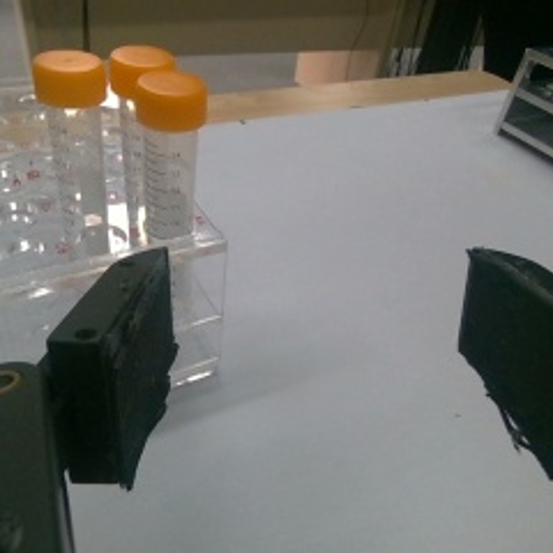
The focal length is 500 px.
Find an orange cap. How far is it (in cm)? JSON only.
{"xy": [67, 70], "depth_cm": 14.5}
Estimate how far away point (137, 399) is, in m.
0.080
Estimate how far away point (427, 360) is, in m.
0.238
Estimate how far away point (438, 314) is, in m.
0.263
